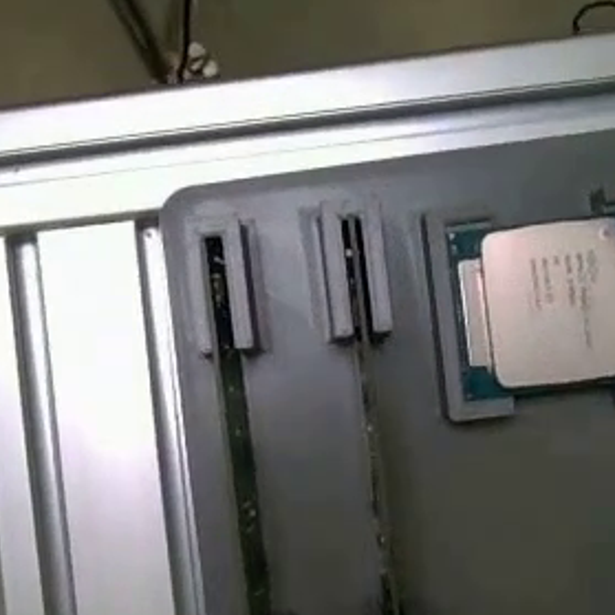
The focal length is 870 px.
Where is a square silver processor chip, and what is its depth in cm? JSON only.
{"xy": [558, 296], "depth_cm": 22.6}
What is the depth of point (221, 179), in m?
0.25
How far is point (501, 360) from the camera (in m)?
0.23
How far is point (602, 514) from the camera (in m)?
0.24
